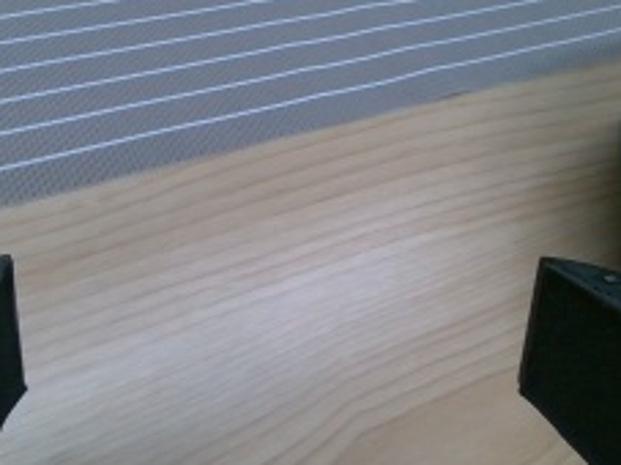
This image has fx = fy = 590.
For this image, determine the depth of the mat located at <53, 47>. Roughly 18.5 centimetres from the viewpoint.
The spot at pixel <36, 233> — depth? 15.0 centimetres or so.
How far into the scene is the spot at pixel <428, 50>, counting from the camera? I'd estimate 23.8 centimetres.
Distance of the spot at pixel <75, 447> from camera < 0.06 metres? no
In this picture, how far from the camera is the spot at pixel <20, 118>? That's 16.7 centimetres.
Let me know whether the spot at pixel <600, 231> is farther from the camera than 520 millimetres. no
